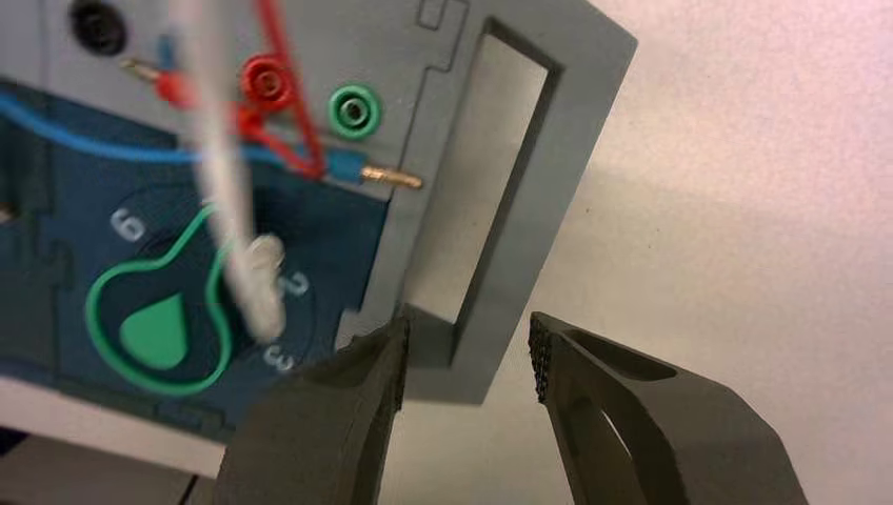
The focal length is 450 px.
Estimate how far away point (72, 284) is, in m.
0.142
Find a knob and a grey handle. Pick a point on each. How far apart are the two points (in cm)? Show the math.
Knob: at (158, 317), depth: about 11.9 cm
Grey handle: at (526, 211), depth: about 12.3 cm
Difference in the image plane: about 10.3 cm
Depth difference = 12.3 - 11.9 = 0.4 cm
Straight-line distance = sqrt(difference in the image plane^2 + depth difference^2) = sqrt(10.3^2 + 0.4^2) = 10.3 cm
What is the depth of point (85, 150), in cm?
12.3
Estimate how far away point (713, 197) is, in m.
0.199
